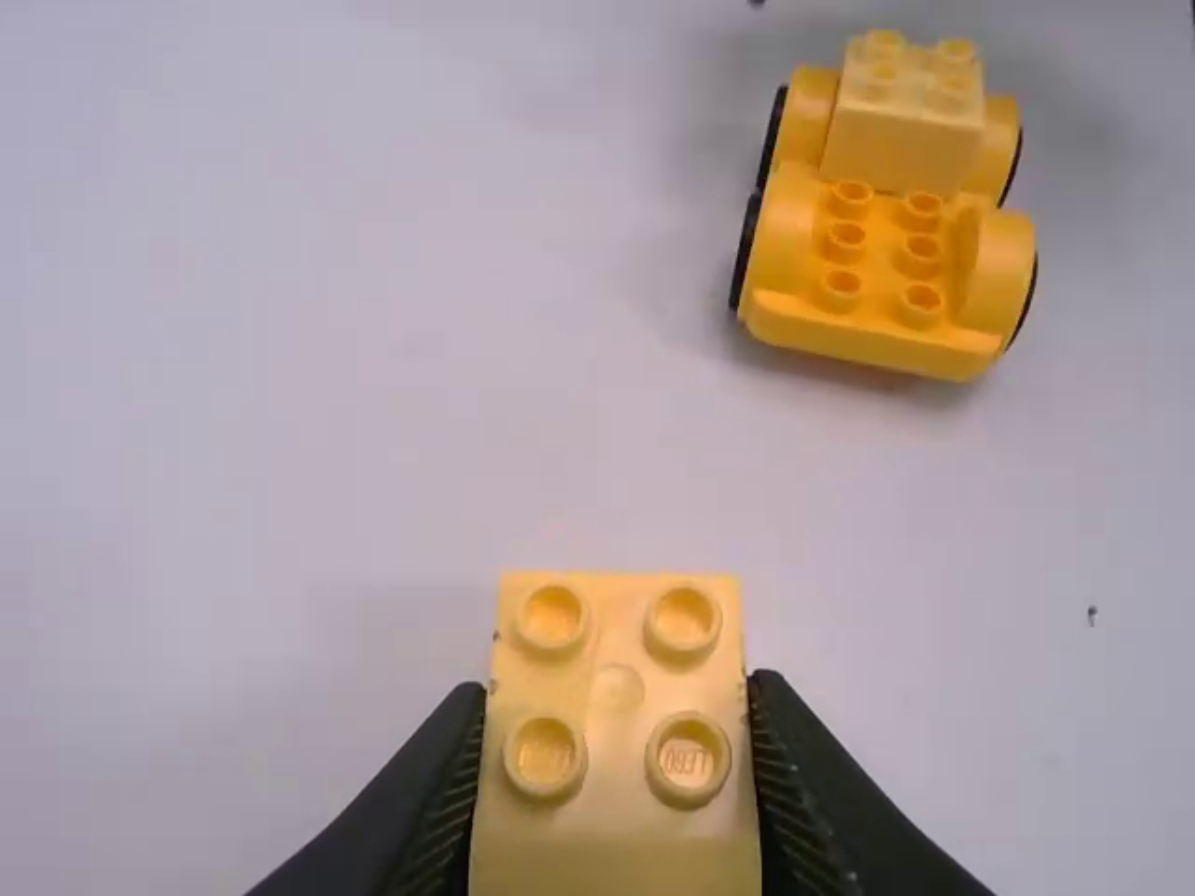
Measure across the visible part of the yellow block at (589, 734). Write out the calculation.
Physical size ≈ 3.0 cm
Opposite edges: (484, 734), (747, 734)
Size in the image = 747 − 484 = 263 px
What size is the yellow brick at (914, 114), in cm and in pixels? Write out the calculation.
Physical size ≈ 3.1 cm
Opposite edges: (836, 106), (984, 122)
Size in the image = √((984 − 836)² + (122 − 106)²) = 149 px
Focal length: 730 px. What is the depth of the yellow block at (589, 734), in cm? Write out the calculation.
Distance from the camera = focal length × physical size / size in the image = 730 × 3.0 / 263 = 8.3 cm
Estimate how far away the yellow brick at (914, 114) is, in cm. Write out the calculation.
Distance from the camera = focal length × physical size / size in the image = 730 × 3.1 / 149 = 15.2 cm
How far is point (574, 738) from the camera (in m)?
0.079
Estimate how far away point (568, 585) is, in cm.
9.1
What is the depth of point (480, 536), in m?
0.138
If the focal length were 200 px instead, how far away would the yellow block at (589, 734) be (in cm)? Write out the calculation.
Distance from the camera = focal length × physical size / size in the image = 200 × 3.0 / 263 = 2.3 cm
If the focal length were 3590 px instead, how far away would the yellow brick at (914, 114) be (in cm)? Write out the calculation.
Distance from the camera = focal length × physical size / size in the image = 3590 × 3.1 / 149 = 74.7 cm
